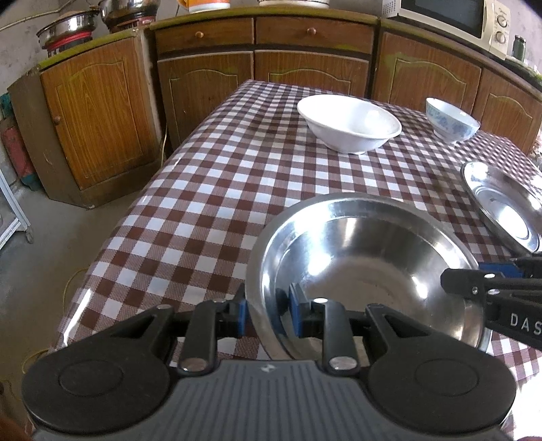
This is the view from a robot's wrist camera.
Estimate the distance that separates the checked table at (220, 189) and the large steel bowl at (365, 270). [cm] 16.5
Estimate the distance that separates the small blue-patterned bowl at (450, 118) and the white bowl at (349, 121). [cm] 21.0
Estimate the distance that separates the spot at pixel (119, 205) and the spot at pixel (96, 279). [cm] 90.7
